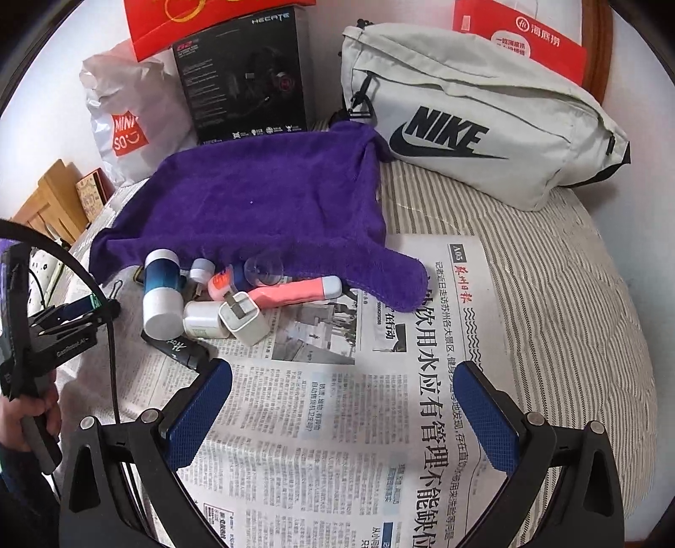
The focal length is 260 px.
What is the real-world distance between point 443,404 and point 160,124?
0.535 m

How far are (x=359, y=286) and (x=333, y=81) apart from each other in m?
0.411

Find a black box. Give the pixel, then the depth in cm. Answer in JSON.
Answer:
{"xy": [245, 80], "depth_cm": 28.7}

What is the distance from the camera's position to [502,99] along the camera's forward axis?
0.612 feet

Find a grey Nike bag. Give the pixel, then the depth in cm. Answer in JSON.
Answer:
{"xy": [477, 118], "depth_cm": 20.7}

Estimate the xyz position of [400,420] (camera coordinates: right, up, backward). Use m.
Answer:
(0.036, -0.085, -0.146)

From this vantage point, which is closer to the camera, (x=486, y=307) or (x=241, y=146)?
(x=486, y=307)

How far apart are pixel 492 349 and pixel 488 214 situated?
167mm

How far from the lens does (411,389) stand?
0.159m

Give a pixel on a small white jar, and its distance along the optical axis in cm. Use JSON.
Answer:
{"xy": [201, 323], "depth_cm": 16.8}

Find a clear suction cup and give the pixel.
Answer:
[264,268]

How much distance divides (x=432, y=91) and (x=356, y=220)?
19.1cm

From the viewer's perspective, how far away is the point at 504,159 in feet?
0.722

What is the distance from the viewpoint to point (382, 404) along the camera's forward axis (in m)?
0.155

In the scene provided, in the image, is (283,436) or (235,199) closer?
(283,436)

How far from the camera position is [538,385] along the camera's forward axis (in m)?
0.150

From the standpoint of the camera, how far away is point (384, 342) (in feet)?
0.594

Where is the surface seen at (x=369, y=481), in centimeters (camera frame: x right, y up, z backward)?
(1.6, -11.7, -12.3)

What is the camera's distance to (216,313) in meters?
0.171

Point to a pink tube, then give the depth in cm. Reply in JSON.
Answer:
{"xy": [295, 293], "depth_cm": 19.7}

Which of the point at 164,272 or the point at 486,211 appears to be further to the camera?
the point at 486,211

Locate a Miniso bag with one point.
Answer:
(122, 122)

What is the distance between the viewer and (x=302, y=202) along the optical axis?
0.266 m
